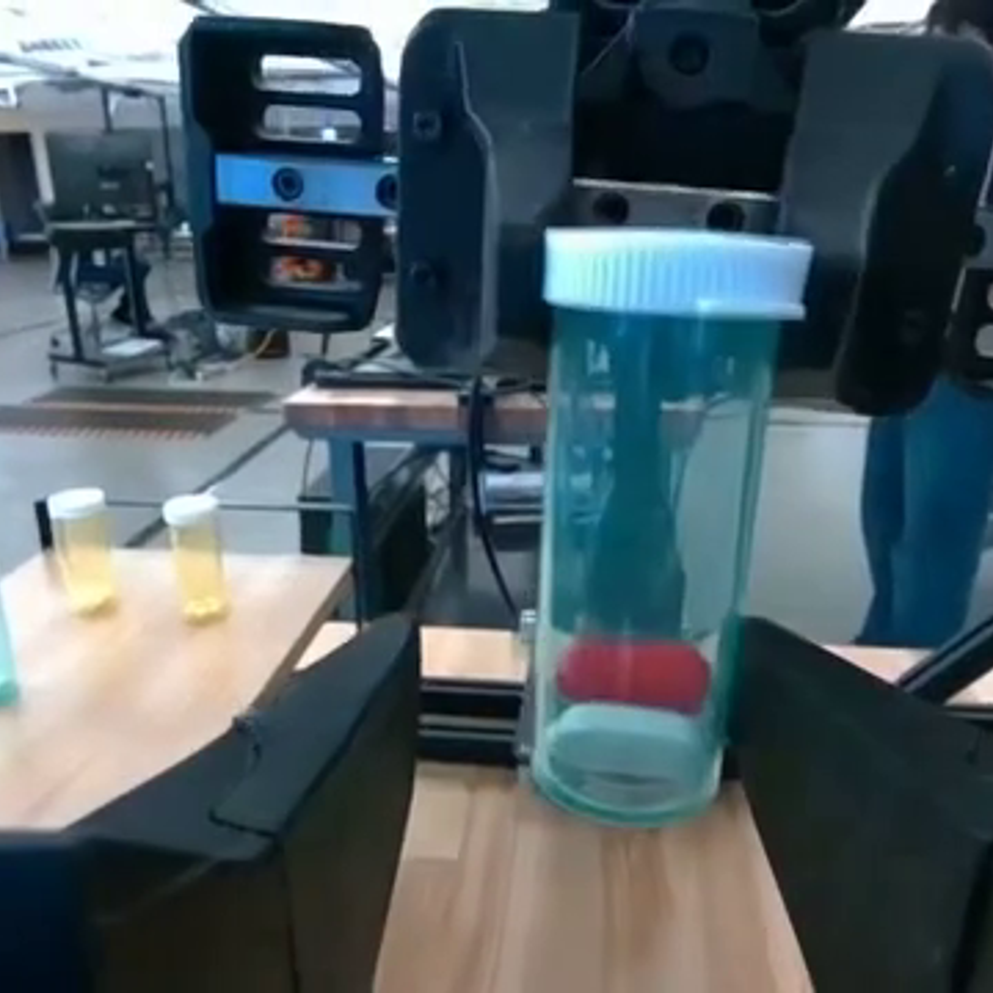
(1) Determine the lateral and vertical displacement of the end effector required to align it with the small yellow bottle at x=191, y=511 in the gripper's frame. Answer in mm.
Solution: Left: 173 mm, down: 104 mm
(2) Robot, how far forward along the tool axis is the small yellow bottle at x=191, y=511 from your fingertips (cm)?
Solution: 33.1 cm
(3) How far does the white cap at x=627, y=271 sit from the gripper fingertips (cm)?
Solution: 4.7 cm
